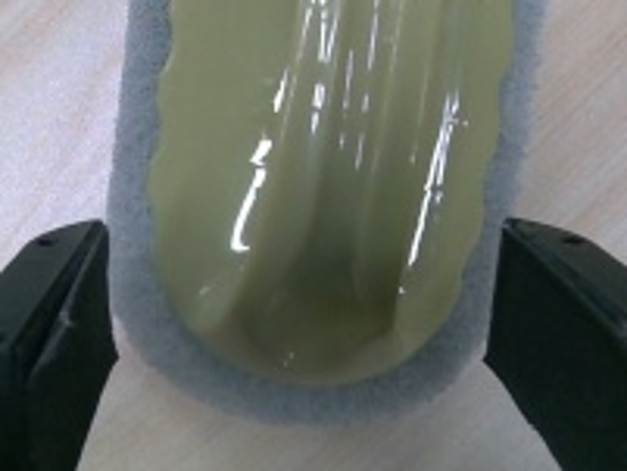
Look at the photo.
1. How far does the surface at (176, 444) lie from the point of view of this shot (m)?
Around 0.155 m
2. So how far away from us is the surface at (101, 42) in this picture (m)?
Around 0.146 m
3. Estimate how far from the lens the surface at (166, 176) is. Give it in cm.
Around 11.5 cm
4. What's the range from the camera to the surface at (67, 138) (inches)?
Around 5.8 in
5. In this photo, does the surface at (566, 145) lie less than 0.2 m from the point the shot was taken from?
Yes
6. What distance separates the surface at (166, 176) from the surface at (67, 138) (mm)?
Around 44 mm
